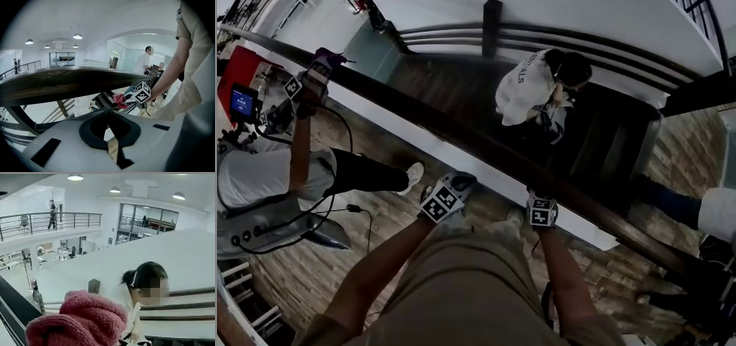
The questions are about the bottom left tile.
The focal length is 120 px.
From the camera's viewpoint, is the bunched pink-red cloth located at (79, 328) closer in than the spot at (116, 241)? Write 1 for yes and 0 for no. 1
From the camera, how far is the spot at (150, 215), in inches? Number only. 303.2
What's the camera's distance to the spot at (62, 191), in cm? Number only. 575.2
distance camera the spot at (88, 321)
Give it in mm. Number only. 90
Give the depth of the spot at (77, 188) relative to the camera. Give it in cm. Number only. 615.6
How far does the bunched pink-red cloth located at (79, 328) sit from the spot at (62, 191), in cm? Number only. 705.8
